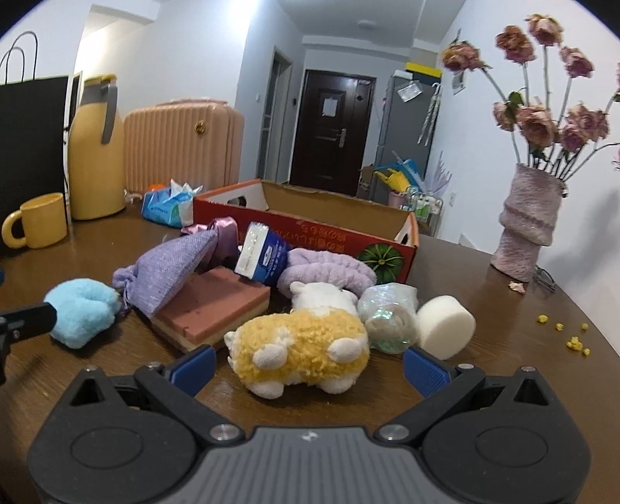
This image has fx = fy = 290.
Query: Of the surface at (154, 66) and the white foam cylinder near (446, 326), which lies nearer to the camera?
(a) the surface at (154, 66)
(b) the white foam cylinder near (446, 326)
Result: (b)
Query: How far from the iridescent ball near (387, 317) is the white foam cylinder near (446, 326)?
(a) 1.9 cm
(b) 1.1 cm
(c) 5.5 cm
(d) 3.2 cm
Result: (c)
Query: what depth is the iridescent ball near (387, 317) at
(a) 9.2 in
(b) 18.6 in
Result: (a)
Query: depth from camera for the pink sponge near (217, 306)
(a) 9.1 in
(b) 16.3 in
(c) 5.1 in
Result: (a)
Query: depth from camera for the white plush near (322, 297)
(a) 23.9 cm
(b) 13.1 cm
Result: (a)
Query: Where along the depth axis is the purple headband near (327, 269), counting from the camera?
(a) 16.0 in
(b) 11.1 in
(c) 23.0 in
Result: (b)
